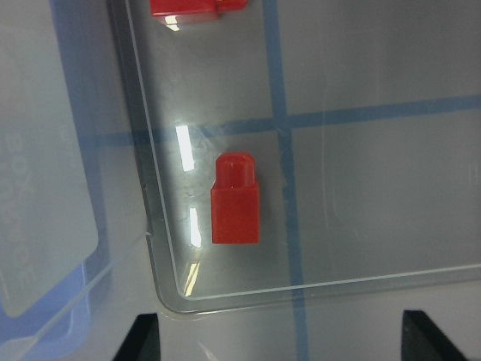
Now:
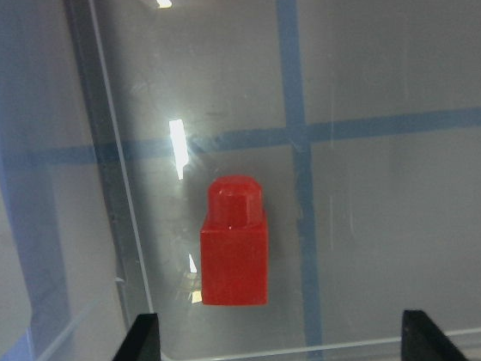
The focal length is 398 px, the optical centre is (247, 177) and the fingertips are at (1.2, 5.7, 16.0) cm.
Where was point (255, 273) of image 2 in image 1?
[250, 220]
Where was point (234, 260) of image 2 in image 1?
[235, 210]
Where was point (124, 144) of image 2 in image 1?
[153, 131]
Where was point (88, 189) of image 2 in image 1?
[128, 163]
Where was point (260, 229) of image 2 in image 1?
[254, 188]
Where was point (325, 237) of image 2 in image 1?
[304, 200]
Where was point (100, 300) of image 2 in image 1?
[132, 250]
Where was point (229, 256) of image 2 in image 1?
[232, 208]
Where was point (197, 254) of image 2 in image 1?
[208, 210]
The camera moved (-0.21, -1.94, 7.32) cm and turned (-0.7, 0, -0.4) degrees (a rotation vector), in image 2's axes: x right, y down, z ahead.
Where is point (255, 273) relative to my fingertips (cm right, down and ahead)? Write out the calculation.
Same point in image 1: (250, 220)
Lens distortion: small
Corrected for the turn = (250, 220) rotated by (0.7, 0, 0.4) degrees = (250, 215)
Parallax in y = 215 - 273 = -58 px
Pixels from centre = 215 - 177 = 38 px
Depth = (focal length * move down - pixels from centre * move ahead) / parallax = (398 * (-1.94) - 38 * 7.32) / (-58) = (-772.12 - 278.16) / (-58) = -1050.28 / (-58) = 18.1 cm
Right of the camera = (x - centre x) * depth / focal length = (255 - 247) * 18.1 / 398 = 0.4 cm
Down from the camera = (y - centre y) * depth / focal length = (273 - 177) * 18.1 / 398 = 4.4 cm
Offset = (right, down, depth) - fingertips = (0.4, 4.4, 18.1) - (1.2, 5.7, 16.0) = (-0.8, -1.3, 2.1) cm
Would closing now pinch that exact spot? no
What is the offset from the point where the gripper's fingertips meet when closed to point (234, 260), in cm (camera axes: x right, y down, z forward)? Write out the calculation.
Same point in image 1: (235, 210)
Lens distortion: small
Corrected for the turn = (235, 210) rotated by (0.7, 0, 0.4) degrees = (235, 205)
Parallax in y = 205 - 260 = -55 px
Pixels from centre = 205 - 177 = 28 px
Depth = (focal length * move down - pixels from centre * move ahead) / parallax = (398 * (-1.94) - 28 * 7.32) / (-55) = (-772.12 - 204.96) / (-55) = -977.08 / (-55) = 17.8 cm
Right of the camera = (x - centre x) * depth / focal length = (234 - 247) * 17.8 / 398 = -0.6 cm
Down from the camera = (y - centre y) * depth / focal length = (260 - 177) * 17.8 / 398 = 3.7 cm
Offset = (right, down, depth) - fingertips = (-0.6, 3.7, 17.8) - (1.2, 5.7, 16.0) = (-1.8, -2.0, 1.8) cm
Would closing now pinch that exact spot? no
